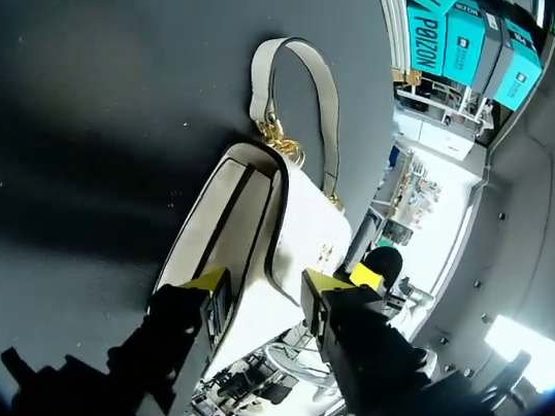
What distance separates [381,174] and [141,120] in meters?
0.740

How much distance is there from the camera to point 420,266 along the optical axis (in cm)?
376.6

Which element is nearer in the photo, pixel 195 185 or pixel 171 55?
pixel 171 55

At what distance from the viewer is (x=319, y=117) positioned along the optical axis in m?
0.193

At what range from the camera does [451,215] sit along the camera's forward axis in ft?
11.572

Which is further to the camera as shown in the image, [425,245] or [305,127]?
[425,245]

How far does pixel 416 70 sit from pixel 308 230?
1.021 meters

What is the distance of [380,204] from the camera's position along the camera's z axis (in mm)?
4135

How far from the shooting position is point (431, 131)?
112.16 inches

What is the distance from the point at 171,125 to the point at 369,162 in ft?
1.462

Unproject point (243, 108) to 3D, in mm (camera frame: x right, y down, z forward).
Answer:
(-19, -59, 119)

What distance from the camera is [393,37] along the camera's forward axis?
533 mm

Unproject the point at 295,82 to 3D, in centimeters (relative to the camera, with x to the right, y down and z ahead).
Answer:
(1.5, -9.4, 14.4)

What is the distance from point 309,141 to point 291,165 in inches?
3.79

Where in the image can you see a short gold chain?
(283, 140)

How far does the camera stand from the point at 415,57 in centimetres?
59.8

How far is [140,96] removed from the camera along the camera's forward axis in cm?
6.9
